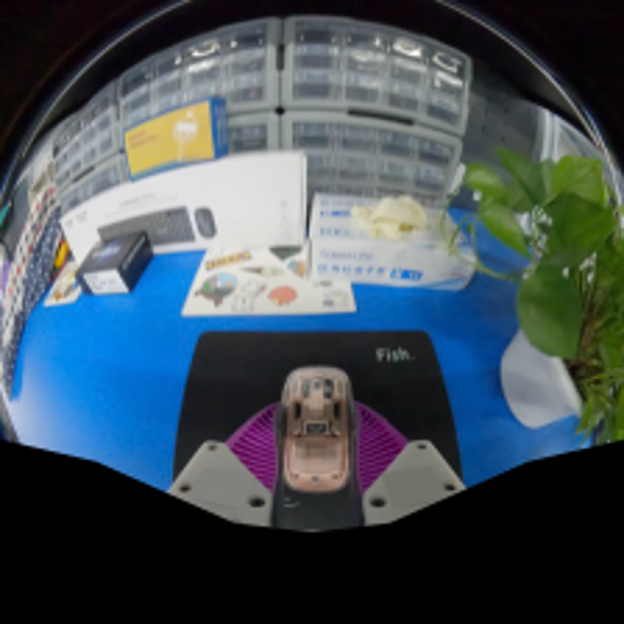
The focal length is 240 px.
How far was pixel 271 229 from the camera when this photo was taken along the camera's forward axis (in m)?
0.33

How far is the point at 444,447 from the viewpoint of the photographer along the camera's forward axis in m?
0.17

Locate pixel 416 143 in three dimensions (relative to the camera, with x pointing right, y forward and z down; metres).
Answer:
(0.158, 0.278, -0.255)

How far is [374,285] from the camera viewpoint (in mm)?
307

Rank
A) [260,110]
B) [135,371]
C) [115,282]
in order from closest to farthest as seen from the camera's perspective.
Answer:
[135,371] → [260,110] → [115,282]

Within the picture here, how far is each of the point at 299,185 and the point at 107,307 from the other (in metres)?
0.34

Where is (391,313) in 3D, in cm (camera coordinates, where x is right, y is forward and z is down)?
(9.3, 27.8, 0.3)

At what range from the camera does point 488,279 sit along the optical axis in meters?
0.33

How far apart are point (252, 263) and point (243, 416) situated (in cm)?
21.0

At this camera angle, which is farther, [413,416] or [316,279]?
[316,279]

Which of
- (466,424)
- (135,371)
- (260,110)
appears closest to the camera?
(466,424)

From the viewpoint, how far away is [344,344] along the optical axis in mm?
250

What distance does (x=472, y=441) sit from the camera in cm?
17.6

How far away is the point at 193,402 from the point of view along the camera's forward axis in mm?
201

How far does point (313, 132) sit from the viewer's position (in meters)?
0.28

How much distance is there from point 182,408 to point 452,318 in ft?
1.06

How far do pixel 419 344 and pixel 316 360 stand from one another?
0.12m

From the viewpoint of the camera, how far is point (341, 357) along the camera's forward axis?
23.9 centimetres

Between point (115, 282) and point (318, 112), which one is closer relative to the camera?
point (318, 112)

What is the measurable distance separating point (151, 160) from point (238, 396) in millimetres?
324

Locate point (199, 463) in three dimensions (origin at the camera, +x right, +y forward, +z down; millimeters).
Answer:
(-47, 78, 64)

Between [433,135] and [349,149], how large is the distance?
138 millimetres

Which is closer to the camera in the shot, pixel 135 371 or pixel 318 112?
pixel 135 371
